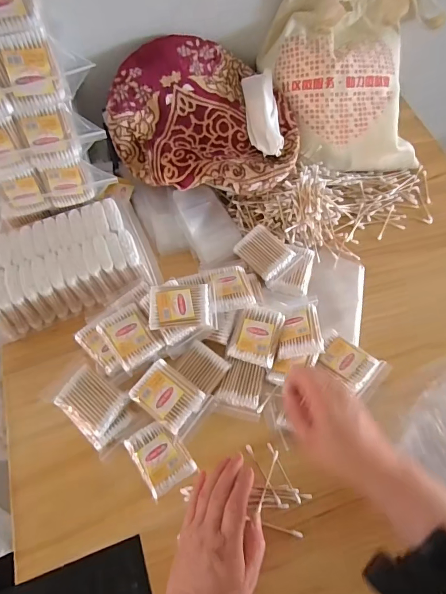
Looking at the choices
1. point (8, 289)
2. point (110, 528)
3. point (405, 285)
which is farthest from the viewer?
point (405, 285)

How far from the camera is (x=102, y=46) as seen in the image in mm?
595

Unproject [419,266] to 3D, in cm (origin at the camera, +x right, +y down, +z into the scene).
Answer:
(29.9, -4.7, 60.7)

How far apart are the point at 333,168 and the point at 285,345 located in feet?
1.06

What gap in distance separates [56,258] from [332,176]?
43.9cm

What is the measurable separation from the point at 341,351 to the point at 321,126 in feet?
1.15

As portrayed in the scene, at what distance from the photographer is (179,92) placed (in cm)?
58.3

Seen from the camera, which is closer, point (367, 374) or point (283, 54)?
point (367, 374)

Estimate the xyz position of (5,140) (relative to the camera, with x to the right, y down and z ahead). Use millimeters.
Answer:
(-245, -176, 450)

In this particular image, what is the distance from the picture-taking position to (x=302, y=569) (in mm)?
426

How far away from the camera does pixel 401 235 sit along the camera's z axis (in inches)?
24.71

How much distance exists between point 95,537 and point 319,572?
0.805 ft

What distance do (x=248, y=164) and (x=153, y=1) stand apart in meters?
0.29

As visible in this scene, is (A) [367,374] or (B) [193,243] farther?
(B) [193,243]

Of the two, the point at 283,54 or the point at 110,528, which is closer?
the point at 110,528

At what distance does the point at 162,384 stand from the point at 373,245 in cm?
38.2

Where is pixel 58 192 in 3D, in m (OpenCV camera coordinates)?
(-0.219, -0.139, 0.532)

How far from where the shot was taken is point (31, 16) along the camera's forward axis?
360 millimetres

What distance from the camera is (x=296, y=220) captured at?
1.970 feet

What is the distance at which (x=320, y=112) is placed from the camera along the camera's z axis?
61.2 centimetres

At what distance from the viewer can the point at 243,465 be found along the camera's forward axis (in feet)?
1.44

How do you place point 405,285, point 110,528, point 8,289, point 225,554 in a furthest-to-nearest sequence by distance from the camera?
point 405,285
point 8,289
point 110,528
point 225,554

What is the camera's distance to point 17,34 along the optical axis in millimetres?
369
